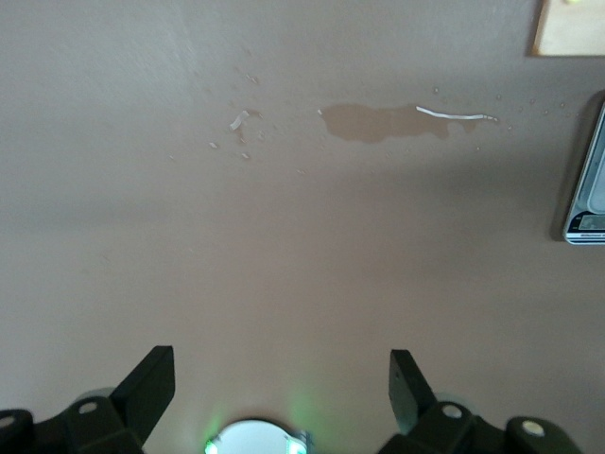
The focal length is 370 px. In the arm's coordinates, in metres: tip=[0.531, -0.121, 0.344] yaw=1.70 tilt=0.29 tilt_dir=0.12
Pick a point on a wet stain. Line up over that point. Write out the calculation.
Wet stain: at (383, 122)
Where the gripper would land: (296, 181)
Error right in the image ≈ 0.111 m
Error up in the image ≈ 0.074 m
Image right, in the arm's axes = (cos(yaw), sin(yaw)) = (cos(1.70), sin(1.70)) = (-0.129, 0.992)
Image up, in the arm's axes = (-sin(yaw), cos(yaw)) = (-0.992, -0.129)
Move = error right × image right + error up × image up = 0.111 × (-0.129, 0.992) + 0.074 × (-0.992, -0.129) = (-0.088, 0.101) m
Goal = tip + move = (0.531, -0.121) + (-0.088, 0.101) = (0.443, -0.020) m
Length of the move = √((-0.088)² + 0.101²) = 0.134 m
Lined up before moving (within 0.02 m)? 0.134 ≥ 0.02, so no
